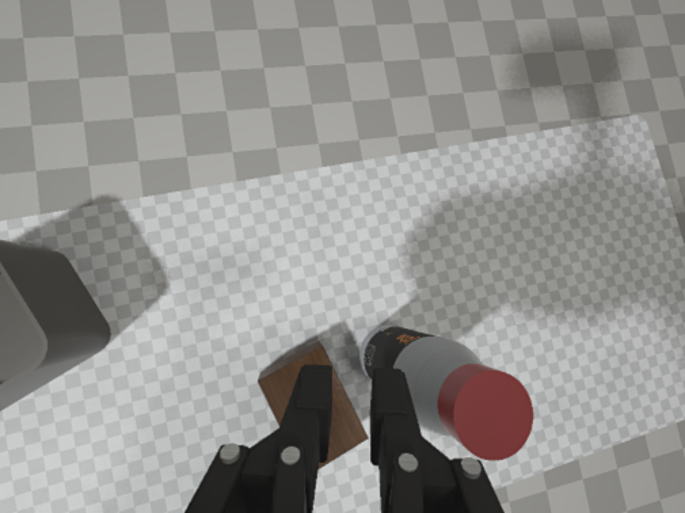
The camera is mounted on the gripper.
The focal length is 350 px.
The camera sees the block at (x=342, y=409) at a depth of 21 cm.
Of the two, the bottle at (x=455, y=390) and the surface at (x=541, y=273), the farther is the surface at (x=541, y=273).
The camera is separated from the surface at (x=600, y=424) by 27 cm.
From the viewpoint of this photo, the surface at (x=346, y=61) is 27 cm away.
